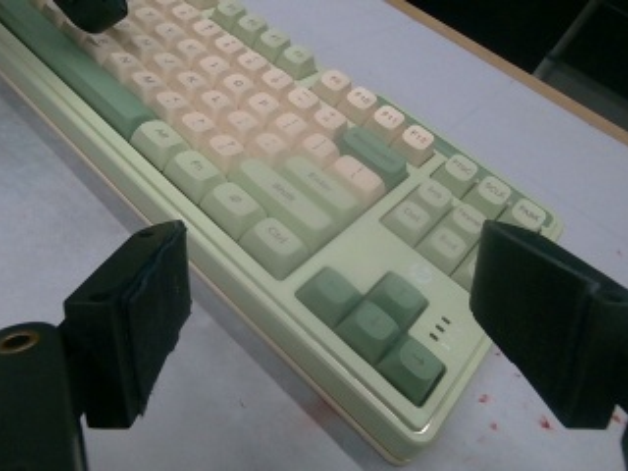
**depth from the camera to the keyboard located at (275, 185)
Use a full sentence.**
Along the camera's viewing axis, the keyboard located at (275, 185) is 18 cm out.

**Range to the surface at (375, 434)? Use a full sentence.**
The surface at (375, 434) is at a depth of 15 cm.

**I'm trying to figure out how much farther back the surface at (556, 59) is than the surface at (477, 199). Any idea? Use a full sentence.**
The depth gap between the surface at (477, 199) and the farther surface at (556, 59) is 125 cm.

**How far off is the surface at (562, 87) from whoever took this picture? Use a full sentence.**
Along the camera's viewing axis, the surface at (562, 87) is 148 cm out.

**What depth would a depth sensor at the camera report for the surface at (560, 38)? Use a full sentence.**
The surface at (560, 38) appears at a camera distance of 143 cm.

